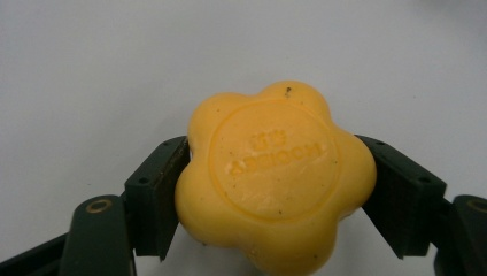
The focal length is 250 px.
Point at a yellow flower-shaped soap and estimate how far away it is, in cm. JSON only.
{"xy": [278, 176], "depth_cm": 6.7}
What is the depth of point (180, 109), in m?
0.132
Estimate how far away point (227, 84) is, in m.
0.137
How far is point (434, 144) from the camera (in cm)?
12.7
